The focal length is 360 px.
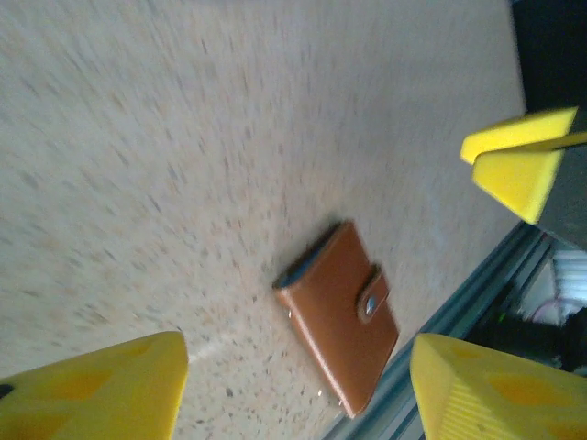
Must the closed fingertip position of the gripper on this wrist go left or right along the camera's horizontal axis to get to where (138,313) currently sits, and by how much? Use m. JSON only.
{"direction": "left", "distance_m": 0.069}

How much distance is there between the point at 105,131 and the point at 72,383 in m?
0.11

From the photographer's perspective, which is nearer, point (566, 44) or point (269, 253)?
point (269, 253)

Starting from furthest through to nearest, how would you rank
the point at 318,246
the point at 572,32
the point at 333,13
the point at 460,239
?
the point at 572,32 → the point at 460,239 → the point at 333,13 → the point at 318,246

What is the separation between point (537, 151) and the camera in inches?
6.30

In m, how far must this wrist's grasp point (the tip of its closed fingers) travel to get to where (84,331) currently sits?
0.10

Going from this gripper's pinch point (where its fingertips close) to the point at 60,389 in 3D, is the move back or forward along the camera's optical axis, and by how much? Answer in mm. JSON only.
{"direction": "back", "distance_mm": 26}

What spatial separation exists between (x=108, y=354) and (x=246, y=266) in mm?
118

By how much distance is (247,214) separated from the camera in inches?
7.68

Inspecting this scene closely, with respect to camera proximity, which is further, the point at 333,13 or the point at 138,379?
the point at 333,13

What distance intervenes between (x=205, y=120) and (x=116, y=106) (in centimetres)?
4.3

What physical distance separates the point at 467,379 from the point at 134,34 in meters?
0.18

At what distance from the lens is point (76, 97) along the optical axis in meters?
0.14

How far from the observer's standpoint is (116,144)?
15.2 cm

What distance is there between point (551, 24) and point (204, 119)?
0.62m

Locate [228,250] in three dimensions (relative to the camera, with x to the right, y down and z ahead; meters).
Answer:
(-0.034, 0.016, 0.186)

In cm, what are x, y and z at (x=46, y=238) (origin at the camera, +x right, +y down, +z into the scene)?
(-9.3, 0.7, 13.3)

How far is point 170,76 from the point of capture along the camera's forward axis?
0.555ft

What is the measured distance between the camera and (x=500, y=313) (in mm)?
417

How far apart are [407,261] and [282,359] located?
0.15m

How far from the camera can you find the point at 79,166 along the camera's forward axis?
14.2cm

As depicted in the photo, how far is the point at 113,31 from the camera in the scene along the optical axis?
0.15 m

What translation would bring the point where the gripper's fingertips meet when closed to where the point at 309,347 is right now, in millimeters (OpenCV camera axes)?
(8, 39, 111)

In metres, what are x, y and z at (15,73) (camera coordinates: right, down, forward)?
(-0.102, -0.053, 0.130)

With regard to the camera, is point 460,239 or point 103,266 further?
point 460,239

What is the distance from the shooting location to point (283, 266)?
210mm

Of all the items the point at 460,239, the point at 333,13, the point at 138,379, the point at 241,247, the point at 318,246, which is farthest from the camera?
the point at 460,239
